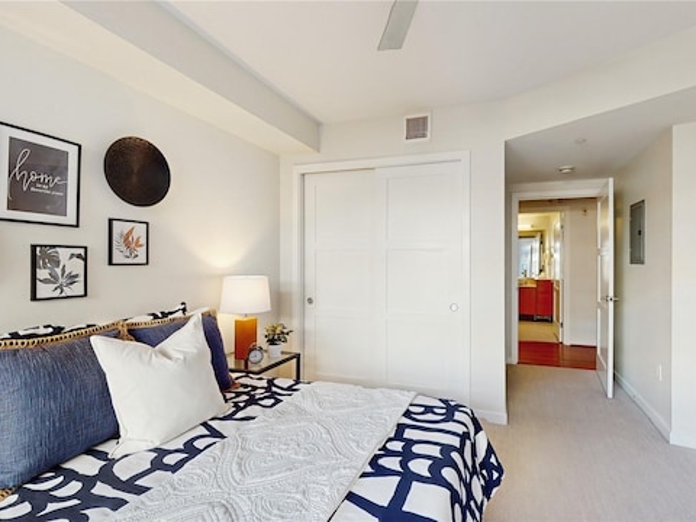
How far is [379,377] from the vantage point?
3.31 metres

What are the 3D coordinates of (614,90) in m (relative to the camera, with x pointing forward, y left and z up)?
(2.11, -1.62, 1.04)

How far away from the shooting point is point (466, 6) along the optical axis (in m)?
1.77

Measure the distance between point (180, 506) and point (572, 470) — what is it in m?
2.20

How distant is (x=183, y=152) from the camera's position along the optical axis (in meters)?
2.59

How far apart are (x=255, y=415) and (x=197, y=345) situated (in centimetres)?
40

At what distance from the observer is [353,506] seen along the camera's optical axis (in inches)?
40.4

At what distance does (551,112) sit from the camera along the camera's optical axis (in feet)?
8.05

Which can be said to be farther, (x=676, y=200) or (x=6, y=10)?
(x=676, y=200)

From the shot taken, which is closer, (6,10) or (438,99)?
(6,10)

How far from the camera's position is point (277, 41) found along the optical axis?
2.18 m

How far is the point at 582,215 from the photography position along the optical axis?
5.38 metres

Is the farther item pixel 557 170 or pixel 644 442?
pixel 557 170

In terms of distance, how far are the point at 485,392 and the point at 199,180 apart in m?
2.63

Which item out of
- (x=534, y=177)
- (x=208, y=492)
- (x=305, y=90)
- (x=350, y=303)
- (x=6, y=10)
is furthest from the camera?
(x=534, y=177)

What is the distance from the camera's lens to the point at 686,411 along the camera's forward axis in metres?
2.28

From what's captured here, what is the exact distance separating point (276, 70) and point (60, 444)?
2226 millimetres

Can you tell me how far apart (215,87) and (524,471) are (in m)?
2.93

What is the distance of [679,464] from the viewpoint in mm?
2098

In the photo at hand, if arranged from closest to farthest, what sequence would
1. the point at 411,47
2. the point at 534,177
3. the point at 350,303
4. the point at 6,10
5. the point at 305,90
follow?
the point at 6,10 → the point at 411,47 → the point at 305,90 → the point at 350,303 → the point at 534,177

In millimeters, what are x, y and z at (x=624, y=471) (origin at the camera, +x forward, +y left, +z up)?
(2084, -1674, -1276)

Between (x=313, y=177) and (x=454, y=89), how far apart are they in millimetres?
1503

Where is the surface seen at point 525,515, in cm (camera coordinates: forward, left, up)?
(178, -90, -127)
